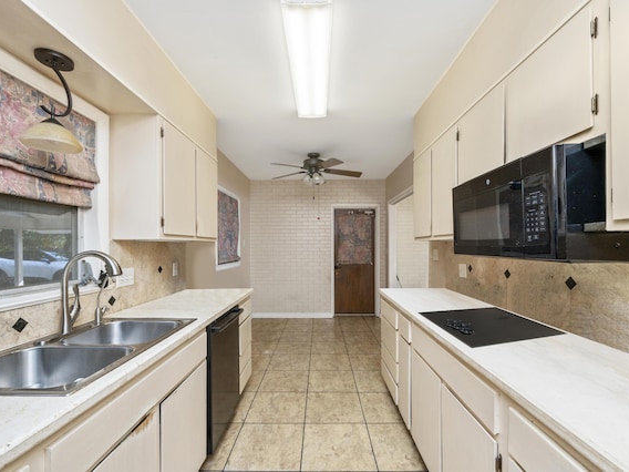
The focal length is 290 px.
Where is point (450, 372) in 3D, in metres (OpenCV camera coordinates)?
(0.62, 0.63, 1.35)

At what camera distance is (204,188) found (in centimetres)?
260

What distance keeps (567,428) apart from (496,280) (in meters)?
1.50

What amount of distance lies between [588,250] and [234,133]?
3.15 meters

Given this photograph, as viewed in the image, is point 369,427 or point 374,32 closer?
point 374,32

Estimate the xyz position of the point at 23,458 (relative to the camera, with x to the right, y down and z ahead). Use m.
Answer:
(-0.68, 0.52, 0.69)

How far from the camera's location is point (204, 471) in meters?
1.74

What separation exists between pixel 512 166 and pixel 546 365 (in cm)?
78

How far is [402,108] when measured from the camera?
8.79 ft

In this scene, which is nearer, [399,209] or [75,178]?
[75,178]

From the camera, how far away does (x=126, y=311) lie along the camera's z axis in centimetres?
192

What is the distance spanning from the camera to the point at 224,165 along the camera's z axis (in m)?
4.08

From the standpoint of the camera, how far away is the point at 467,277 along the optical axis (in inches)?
95.5

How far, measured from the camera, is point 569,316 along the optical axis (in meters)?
1.43

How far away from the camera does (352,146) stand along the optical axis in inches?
147

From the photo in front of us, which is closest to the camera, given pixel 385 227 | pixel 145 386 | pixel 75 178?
pixel 145 386

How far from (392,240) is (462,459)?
4178mm

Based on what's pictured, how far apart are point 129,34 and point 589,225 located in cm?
228

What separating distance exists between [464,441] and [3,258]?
7.07 feet

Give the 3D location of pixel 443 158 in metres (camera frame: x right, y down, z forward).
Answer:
(0.96, -0.57, 2.19)

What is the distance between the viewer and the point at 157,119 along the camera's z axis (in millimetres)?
1894

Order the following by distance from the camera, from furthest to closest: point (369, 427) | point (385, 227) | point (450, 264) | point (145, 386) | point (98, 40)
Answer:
point (385, 227), point (450, 264), point (369, 427), point (98, 40), point (145, 386)

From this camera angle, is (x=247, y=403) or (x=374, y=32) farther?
(x=247, y=403)
